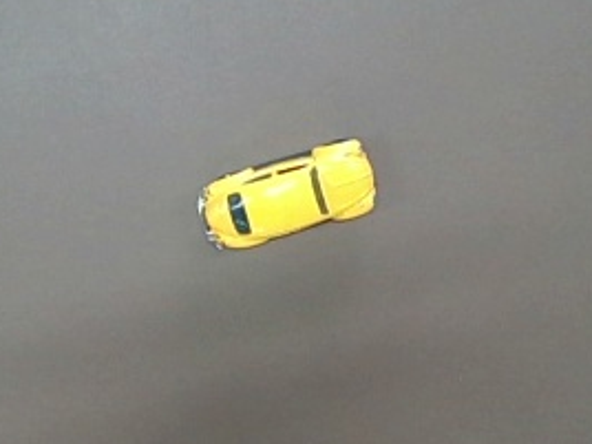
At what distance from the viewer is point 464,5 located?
0.546m

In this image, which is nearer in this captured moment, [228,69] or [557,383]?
[228,69]

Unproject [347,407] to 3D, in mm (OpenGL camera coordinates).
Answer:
(34, -124, -572)

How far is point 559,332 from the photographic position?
581 millimetres

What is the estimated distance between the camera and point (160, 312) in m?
0.550

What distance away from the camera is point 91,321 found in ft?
1.789

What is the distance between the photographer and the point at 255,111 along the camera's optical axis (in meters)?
0.540

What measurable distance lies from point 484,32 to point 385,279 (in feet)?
0.555

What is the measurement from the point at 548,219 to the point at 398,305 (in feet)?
0.370

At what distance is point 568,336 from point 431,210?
0.419ft

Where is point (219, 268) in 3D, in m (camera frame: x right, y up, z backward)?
(-0.050, -0.030, -0.550)

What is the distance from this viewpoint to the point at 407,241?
1.844ft

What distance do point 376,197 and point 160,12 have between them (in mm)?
179

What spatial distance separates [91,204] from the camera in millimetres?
535

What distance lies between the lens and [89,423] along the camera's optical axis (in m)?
0.554

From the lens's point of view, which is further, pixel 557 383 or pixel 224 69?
pixel 557 383

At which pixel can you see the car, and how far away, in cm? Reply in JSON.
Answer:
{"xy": [286, 195], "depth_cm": 51.5}
